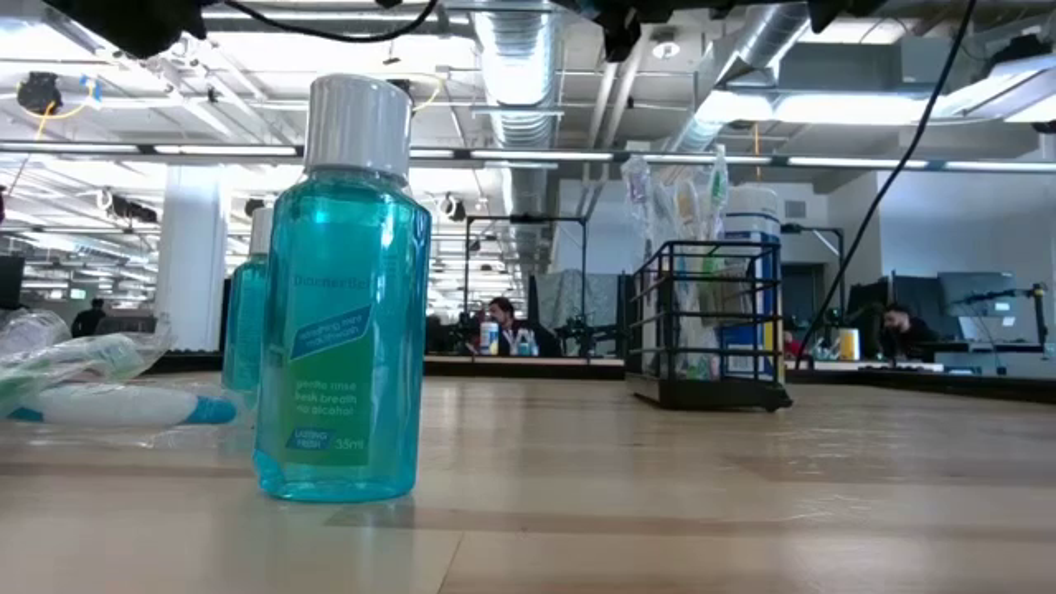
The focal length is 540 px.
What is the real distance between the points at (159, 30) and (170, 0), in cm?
5.2
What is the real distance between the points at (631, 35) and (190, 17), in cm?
30.3
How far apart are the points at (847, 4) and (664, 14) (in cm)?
11.1
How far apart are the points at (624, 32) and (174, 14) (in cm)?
31.2
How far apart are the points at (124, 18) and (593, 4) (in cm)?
30.6
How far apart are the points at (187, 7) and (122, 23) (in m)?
0.046
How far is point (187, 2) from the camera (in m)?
0.351
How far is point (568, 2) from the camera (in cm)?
35.2
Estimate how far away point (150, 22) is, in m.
0.364
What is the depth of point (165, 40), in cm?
37.9
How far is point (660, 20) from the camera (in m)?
0.369
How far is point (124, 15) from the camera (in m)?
0.349
